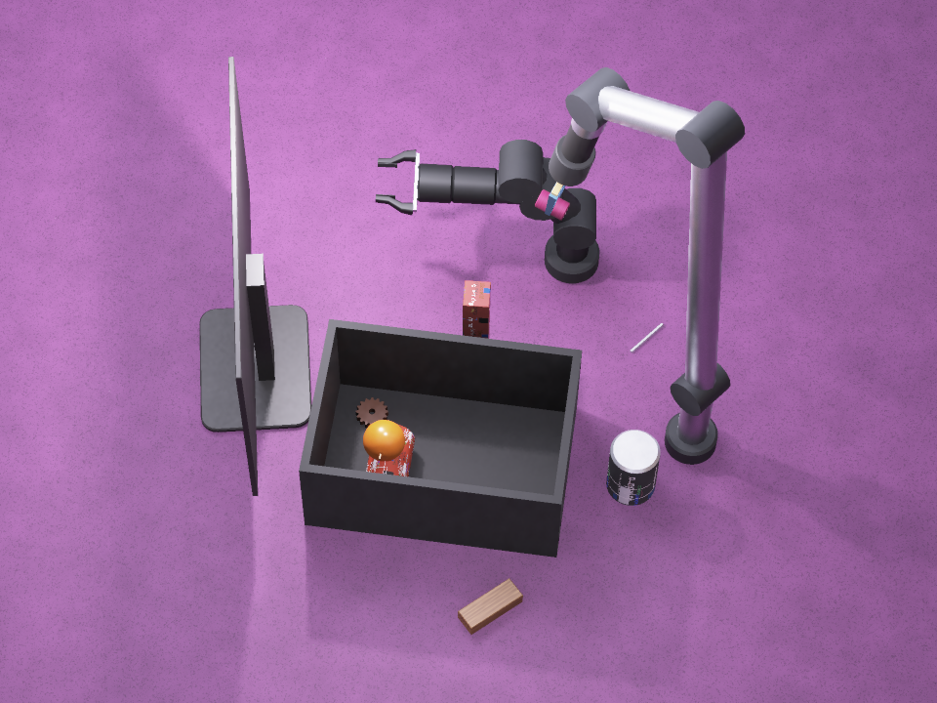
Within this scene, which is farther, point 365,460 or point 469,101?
point 469,101

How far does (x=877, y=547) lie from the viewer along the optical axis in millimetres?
3590

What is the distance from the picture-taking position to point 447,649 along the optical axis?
349.8 cm

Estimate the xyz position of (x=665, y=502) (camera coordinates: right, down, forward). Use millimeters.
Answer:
(296, 227, 3626)

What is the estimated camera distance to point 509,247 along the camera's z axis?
3864mm

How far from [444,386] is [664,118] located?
0.743 metres

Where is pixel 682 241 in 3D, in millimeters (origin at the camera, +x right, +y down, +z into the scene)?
(345, -177, 3872)

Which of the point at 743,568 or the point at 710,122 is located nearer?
the point at 710,122

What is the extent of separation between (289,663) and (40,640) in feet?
1.196

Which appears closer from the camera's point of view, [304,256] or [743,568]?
[743,568]

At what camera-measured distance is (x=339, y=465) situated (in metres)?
3.651

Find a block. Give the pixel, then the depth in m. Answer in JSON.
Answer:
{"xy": [490, 606], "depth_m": 3.508}

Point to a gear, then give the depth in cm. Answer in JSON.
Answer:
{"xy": [371, 407], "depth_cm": 369.2}

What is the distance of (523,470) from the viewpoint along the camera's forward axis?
3650 mm

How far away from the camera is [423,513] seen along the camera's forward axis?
3514 millimetres

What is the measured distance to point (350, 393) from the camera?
371.6 centimetres

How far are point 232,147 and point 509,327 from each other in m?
0.593

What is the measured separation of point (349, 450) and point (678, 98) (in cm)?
86.1

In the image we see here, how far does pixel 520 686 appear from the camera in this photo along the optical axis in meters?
3.468
